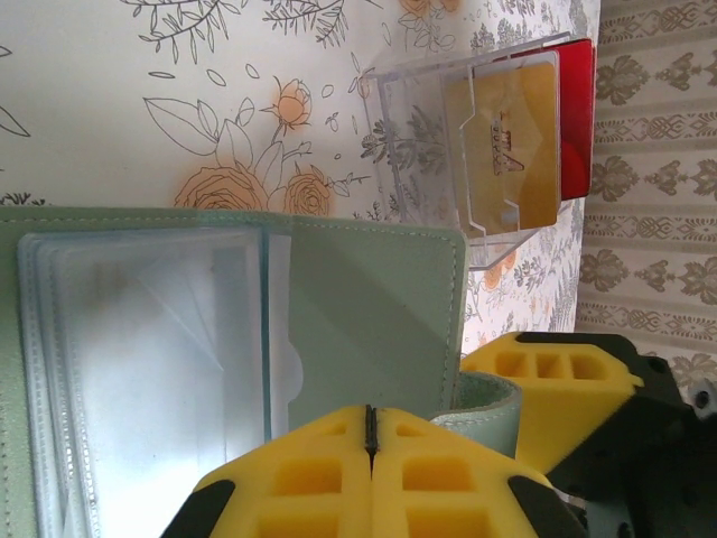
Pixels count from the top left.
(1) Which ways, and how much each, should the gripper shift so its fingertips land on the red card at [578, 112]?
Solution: right 11.5 centimeters, up 4.6 centimeters, forward 17.9 centimeters
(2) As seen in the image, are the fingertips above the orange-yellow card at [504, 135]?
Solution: no
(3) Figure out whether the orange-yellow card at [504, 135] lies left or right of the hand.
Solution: right
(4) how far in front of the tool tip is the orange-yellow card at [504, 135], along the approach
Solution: 16.3 centimeters
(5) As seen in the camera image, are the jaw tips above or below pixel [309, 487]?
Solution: above
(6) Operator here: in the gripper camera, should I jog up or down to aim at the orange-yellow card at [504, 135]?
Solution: up
